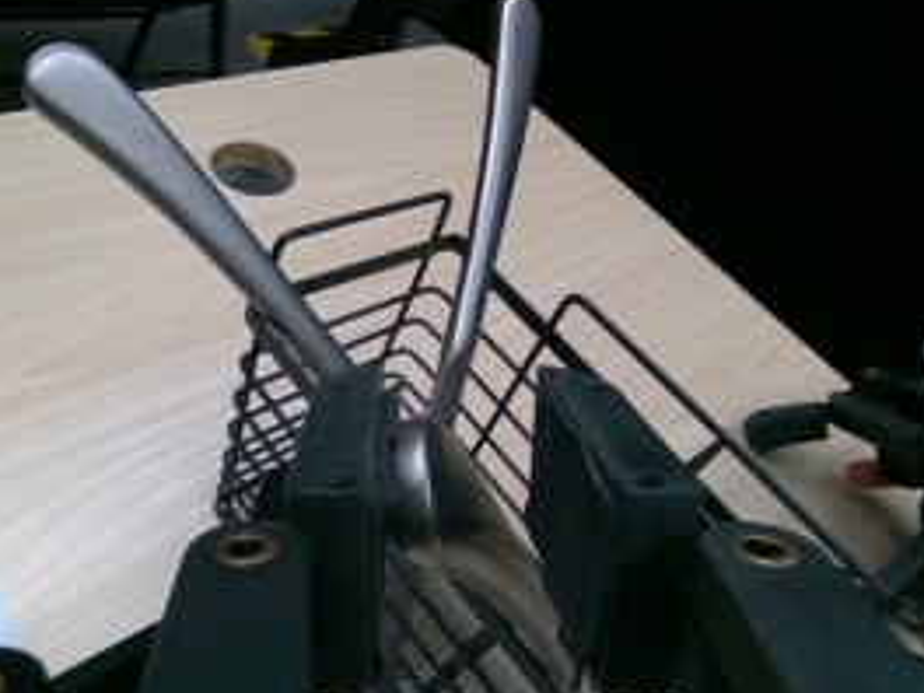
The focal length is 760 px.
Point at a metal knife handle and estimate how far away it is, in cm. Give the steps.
Location: (75, 92)
Edges: (36, 54), (324, 324)
Span in the image = sqrt((324 - 36)^2 + (324 - 54)^2) = 395 px
Real span ≈ 9.0 cm
Depth = focal length * real span / span in the image = 760 * 9.0 / 395 = 17.3 cm
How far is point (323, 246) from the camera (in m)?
0.416
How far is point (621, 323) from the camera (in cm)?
44.7
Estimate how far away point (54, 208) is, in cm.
37.9
